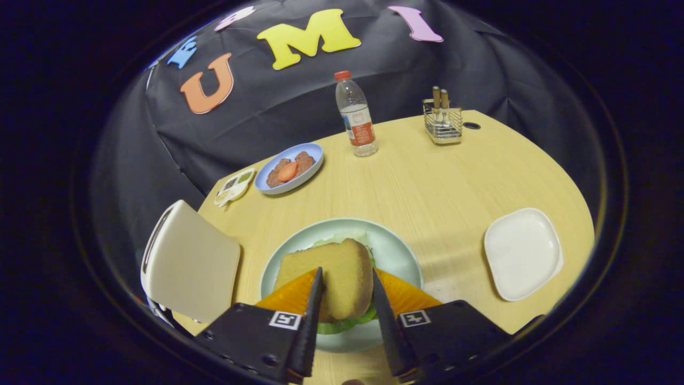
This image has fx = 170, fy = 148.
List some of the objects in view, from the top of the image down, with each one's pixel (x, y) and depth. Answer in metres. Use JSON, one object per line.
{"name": "clear plastic bottle", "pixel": [351, 102], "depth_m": 0.308}
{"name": "blue plate", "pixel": [315, 150], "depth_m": 0.472}
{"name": "brown meat patty", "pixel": [304, 163], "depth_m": 0.436}
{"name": "red tomato slice", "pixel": [288, 171], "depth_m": 0.417}
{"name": "brown meat patty", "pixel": [272, 181], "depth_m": 0.424}

